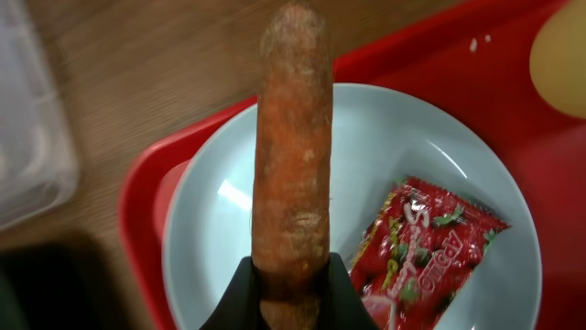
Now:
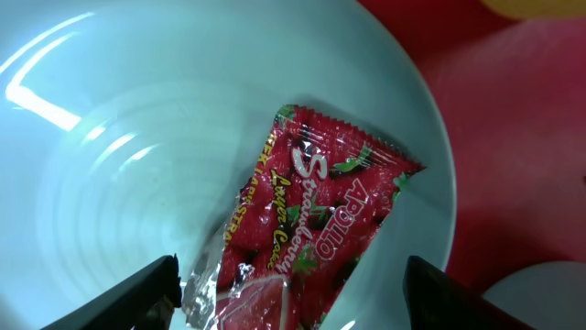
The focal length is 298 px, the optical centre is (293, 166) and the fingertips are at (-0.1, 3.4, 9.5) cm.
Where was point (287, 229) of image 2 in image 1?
[398, 260]
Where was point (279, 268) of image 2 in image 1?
[389, 293]
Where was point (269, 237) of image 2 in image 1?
[384, 265]
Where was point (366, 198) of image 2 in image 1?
[461, 246]
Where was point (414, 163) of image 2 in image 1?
[500, 222]
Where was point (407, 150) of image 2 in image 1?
[494, 211]
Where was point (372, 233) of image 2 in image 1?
[465, 275]
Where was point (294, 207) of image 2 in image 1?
[404, 244]
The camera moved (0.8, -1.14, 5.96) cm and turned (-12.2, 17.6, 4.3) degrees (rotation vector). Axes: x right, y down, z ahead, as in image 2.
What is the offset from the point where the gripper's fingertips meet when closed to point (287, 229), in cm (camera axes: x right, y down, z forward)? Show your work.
Match in image 1: (398, 260)
Lens distortion: small
Corrected for the turn = (398, 260) rotated by (12.2, -17.6, -4.3) degrees = (304, 186)
Disparity in y = 186 - 229 = -43 px
Pixels from centre = 186 - 166 = 20 px
Depth = (focal length * move down - pixels from centre * move ahead) / disparity = (298 * (-1.14) - 20 * 5.96) / (-43) = (-339.72 - 119.2) / (-43) = -458.92 / (-43) = 10.7 cm
Right of the camera = (x - centre x) * depth / focal length = (287 - 293) * 10.7 / 298 = -0.2 cm
Down from the camera = (y - centre y) * depth / focal length = (229 - 166) * 10.7 / 298 = 2.3 cm
Offset = (right, down, depth) - fingertips = (-0.2, 2.3, 10.7) - (-0.1, 3.4, 9.5) = (-0.1, -1.1, 1.2) cm
Between the fingers? no
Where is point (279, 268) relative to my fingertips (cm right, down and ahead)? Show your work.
Match in image 1: (389, 293)
Lens distortion: small
Corrected for the turn = (389, 293) rotated by (12.2, -17.6, -4.3) degrees = (297, 215)
Disparity in y = 215 - 268 = -53 px
Pixels from centre = 215 - 166 = 49 px
Depth = (focal length * move down - pixels from centre * move ahead) / disparity = (298 * (-1.14) - 49 * 5.96) / (-53) = (-339.72 - 292.04) / (-53) = -631.76 / (-53) = 11.9 cm
Right of the camera = (x - centre x) * depth / focal length = (279 - 293) * 11.9 / 298 = -0.6 cm
Down from the camera = (y - centre y) * depth / focal length = (268 - 166) * 11.9 / 298 = 4.1 cm
Offset = (right, down, depth) - fingertips = (-0.6, 4.1, 11.9) - (-0.1, 3.4, 9.5) = (-0.5, 0.7, 2.4) cm
Between the fingers? no
